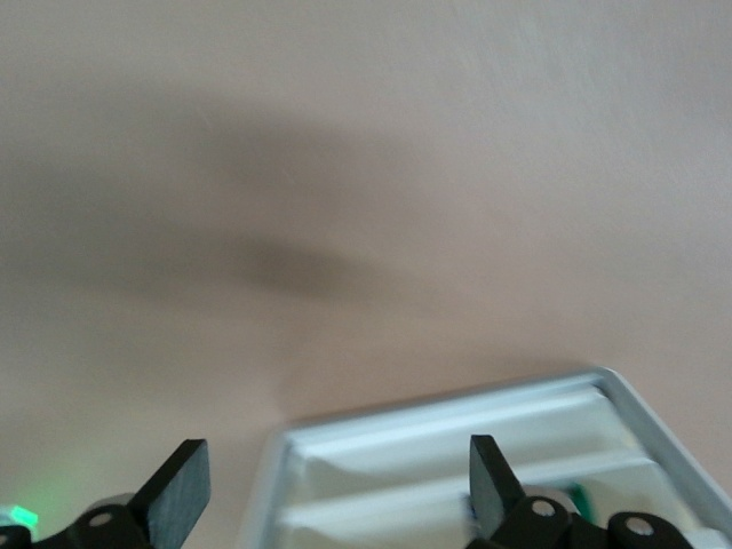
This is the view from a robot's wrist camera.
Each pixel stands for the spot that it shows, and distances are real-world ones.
The Euclidean distance from pixel (73, 283) to pixel (56, 230) measures 4.3 cm.
By my estimate, pixel (106, 32) is 26.9 cm from the camera.
From the lens, pixel (523, 148) is about 28.7 cm away.
